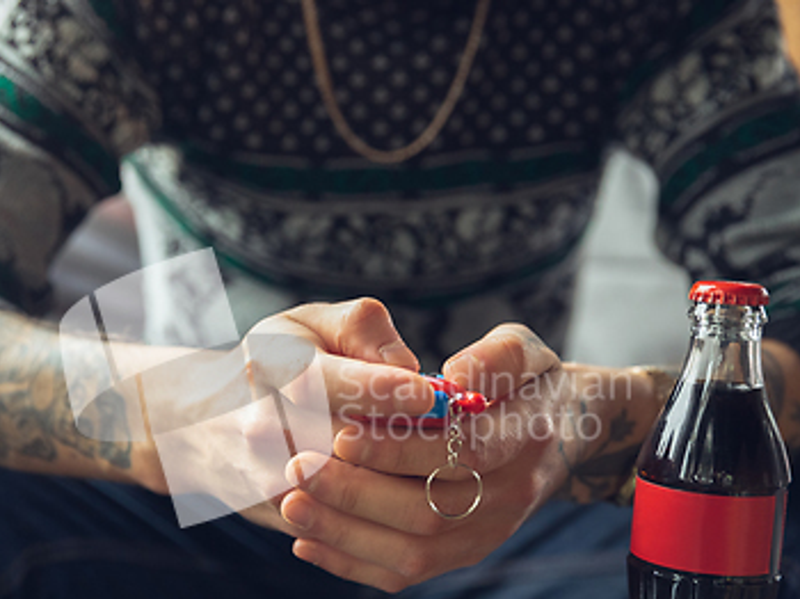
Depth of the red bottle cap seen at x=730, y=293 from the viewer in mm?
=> 515 mm
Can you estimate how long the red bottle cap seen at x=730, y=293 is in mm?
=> 31 mm
